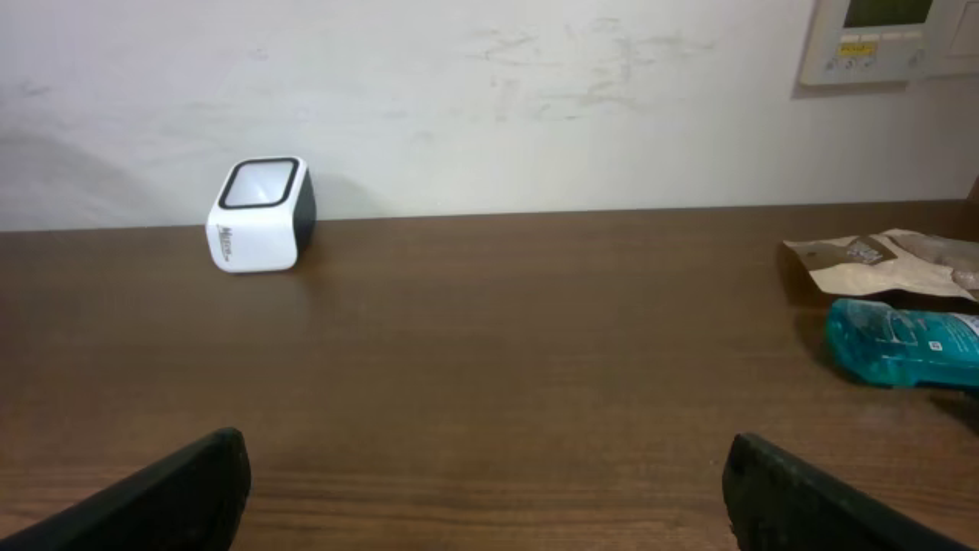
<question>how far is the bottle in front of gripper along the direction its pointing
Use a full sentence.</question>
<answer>Measured along the approach axis, the fingertips are short of the bottle by 0.203 metres.</answer>
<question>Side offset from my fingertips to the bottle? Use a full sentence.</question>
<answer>The sideways correction needed to align the end effector with the bottle is 0.272 metres to the right.</answer>
